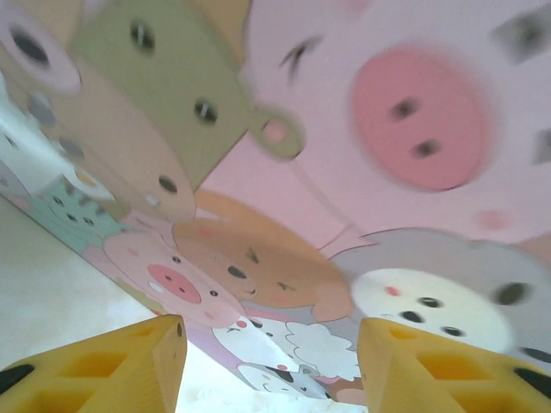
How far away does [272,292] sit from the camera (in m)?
0.12

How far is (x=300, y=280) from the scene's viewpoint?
0.350ft

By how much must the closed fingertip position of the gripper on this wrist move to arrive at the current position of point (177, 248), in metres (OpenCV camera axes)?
(-0.034, -0.020, 0.027)

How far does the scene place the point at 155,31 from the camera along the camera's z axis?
0.206 feet

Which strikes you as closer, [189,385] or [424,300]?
[424,300]

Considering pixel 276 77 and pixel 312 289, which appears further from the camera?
pixel 312 289

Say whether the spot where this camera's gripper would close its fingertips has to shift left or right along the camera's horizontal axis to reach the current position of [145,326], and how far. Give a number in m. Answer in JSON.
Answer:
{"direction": "left", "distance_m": 0.031}

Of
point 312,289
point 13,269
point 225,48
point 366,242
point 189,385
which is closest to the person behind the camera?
point 225,48

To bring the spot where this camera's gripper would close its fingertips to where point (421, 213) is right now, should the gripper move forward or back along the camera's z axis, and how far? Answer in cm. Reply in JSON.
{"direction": "back", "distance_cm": 2.5}

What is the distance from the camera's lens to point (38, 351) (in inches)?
5.39

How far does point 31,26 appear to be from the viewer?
0.237ft

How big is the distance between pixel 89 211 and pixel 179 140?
0.211 ft

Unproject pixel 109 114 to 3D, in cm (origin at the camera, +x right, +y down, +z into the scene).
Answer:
(-3.9, -2.4, 8.3)

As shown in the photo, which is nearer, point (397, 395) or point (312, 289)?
point (397, 395)

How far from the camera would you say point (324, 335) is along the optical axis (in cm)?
13.1

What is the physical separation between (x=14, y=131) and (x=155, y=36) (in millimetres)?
71

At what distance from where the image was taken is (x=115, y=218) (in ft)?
0.40

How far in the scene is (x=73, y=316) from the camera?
14.9 centimetres

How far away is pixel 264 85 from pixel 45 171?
9.3 cm

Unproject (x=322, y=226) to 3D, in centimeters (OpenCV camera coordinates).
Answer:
(1.3, 0.4, 8.4)

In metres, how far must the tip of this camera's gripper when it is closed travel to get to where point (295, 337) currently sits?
0.05

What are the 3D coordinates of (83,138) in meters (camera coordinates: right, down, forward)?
(-0.052, -0.020, 0.094)

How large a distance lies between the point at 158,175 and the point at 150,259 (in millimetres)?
54

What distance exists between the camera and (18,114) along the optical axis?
0.10 metres

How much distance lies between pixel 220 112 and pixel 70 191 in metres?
0.08

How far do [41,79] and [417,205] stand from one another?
93 millimetres

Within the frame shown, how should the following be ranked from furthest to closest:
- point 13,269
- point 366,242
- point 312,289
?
point 13,269
point 312,289
point 366,242
